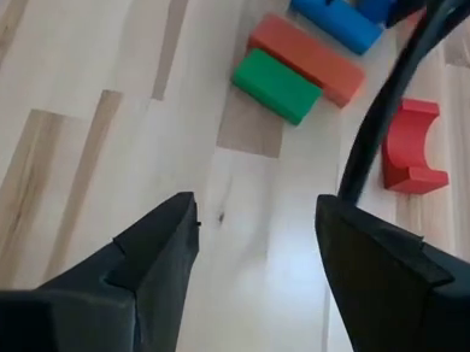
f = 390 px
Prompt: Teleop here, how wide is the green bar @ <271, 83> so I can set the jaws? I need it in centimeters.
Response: I'd put it at 3.3 cm.

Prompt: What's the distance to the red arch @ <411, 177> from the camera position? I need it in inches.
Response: It's about 9.9 in away.

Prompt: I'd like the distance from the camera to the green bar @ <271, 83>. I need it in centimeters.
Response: It's roughly 28.3 cm from the lens.

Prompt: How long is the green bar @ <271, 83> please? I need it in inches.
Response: Estimated 2.4 in.

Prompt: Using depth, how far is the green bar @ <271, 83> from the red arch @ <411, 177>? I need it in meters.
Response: They're about 0.113 m apart.

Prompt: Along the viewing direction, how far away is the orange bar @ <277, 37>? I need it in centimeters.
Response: 29.7 cm or so.

